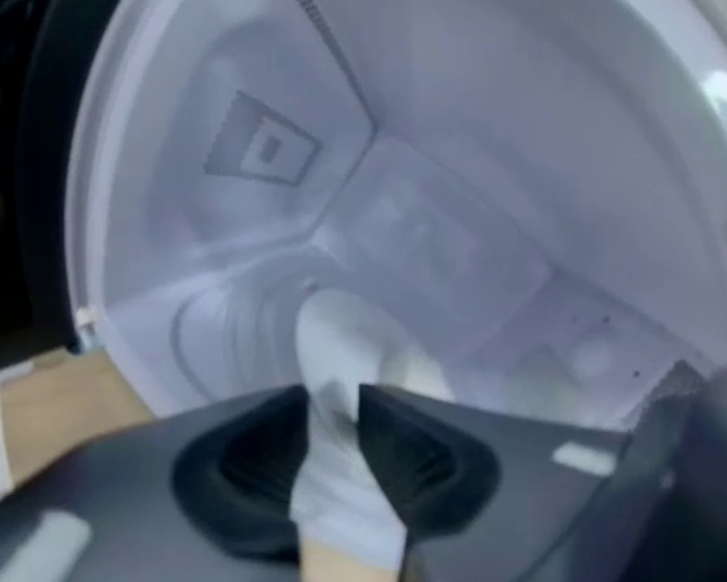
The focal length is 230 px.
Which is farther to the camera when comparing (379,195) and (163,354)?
(379,195)

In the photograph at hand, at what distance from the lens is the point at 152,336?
90 mm

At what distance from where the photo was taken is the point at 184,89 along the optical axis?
1.90 inches

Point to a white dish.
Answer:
[351, 337]

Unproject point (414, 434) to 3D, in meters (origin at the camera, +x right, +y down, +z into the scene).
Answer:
(0.016, 0.043, 0.067)

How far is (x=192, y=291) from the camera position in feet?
0.39

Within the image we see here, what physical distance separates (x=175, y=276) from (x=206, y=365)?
0.05 m

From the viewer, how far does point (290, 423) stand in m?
0.08

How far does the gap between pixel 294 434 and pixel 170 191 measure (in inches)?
4.63

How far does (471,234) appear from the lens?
256 mm

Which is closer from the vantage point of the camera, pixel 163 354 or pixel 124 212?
pixel 124 212

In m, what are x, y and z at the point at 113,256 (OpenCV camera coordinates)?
(-0.103, -0.012, 0.065)

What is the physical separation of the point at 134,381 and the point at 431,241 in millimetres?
289

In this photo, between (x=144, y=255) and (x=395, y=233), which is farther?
(x=395, y=233)

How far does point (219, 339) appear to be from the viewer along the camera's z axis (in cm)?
11.5

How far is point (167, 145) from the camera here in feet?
0.20

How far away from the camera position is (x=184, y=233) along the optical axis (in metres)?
0.10
